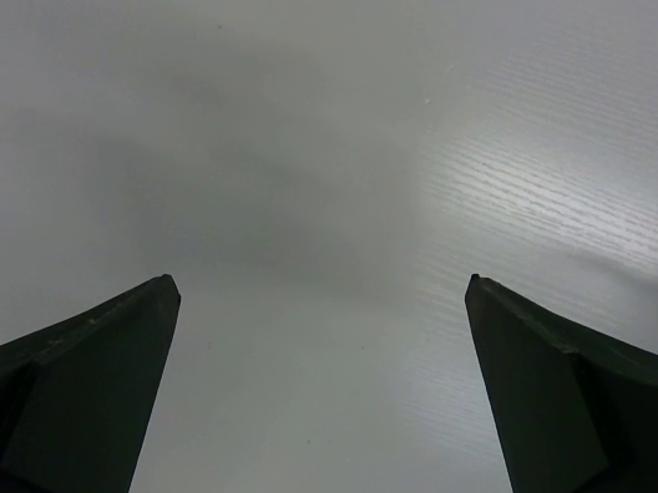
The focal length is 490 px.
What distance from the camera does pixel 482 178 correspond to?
25.9cm

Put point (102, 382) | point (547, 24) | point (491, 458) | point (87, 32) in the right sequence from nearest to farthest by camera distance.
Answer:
point (102, 382)
point (547, 24)
point (87, 32)
point (491, 458)

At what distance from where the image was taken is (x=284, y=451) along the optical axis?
301 mm

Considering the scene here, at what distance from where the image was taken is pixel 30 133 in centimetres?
27.7

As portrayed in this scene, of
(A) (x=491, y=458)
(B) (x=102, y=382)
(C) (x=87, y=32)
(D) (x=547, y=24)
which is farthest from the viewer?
(A) (x=491, y=458)

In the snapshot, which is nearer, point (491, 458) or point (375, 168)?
point (375, 168)

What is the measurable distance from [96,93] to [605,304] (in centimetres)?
30.5

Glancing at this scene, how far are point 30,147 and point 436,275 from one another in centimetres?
24.2

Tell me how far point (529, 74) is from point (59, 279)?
0.949 ft

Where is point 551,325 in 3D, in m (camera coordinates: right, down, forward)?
(0.046, 0.016, 0.100)

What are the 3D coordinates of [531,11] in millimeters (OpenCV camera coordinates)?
(103, -120, 241)

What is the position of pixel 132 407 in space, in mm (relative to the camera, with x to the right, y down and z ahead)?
(-47, 39, 120)

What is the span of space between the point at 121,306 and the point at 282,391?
0.19 meters

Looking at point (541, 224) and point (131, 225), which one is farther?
point (131, 225)

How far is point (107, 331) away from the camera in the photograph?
10.7 centimetres

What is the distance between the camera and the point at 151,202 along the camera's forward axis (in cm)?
27.8

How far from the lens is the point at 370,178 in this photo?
0.867ft

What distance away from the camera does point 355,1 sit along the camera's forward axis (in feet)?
0.81

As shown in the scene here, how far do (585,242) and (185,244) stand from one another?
0.22 m

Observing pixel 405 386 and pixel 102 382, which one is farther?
pixel 405 386

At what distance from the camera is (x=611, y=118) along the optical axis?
0.25 m

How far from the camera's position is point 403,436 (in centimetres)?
29.2

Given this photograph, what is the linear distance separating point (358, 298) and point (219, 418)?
0.11 m
